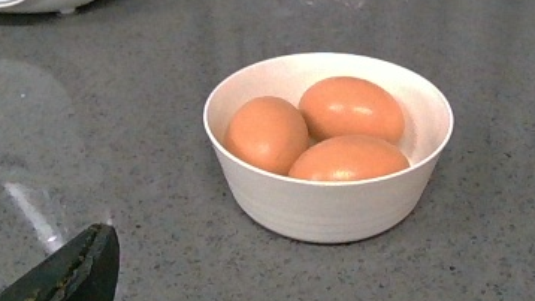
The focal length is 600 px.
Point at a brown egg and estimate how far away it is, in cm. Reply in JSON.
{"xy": [354, 156], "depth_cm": 25.8}
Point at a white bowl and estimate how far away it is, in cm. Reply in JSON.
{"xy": [316, 211], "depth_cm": 25.0}
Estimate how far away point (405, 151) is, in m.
0.307
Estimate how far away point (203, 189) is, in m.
0.307
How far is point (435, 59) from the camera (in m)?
0.443
